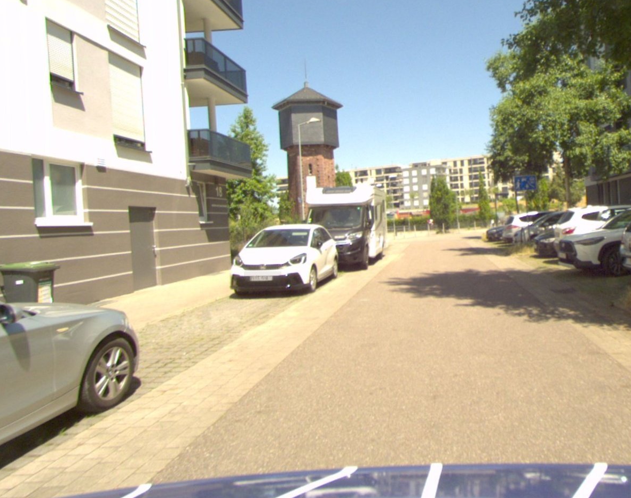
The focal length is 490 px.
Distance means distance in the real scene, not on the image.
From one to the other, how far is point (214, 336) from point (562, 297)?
639 cm

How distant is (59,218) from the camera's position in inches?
462

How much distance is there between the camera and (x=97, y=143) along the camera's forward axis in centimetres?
1251

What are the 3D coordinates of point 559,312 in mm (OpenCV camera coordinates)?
(4155, 1102, 7560)

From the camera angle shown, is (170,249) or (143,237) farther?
(170,249)

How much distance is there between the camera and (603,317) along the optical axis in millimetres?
6948

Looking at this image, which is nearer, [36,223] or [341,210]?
[36,223]

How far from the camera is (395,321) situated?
312 inches

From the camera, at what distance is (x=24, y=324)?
4960 mm

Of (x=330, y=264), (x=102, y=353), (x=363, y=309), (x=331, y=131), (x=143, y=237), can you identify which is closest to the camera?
(x=102, y=353)

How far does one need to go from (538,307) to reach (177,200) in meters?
11.1

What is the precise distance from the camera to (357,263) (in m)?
15.0

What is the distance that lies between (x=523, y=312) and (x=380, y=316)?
244 centimetres

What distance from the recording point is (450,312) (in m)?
8.26

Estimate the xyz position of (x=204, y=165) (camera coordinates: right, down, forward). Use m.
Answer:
(-3.12, -2.61, 16.09)

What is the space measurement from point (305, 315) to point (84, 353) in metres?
5.04

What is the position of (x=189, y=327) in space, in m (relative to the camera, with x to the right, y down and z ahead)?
(-1.91, 1.27, 8.94)

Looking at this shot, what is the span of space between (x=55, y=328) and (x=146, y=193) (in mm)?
9857

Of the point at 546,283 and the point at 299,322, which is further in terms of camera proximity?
the point at 546,283

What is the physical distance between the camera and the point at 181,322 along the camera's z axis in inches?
370

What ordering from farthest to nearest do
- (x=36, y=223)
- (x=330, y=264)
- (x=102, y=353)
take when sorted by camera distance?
(x=330, y=264)
(x=36, y=223)
(x=102, y=353)

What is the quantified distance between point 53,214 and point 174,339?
4982mm

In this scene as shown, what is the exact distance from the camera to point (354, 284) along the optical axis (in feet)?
42.4
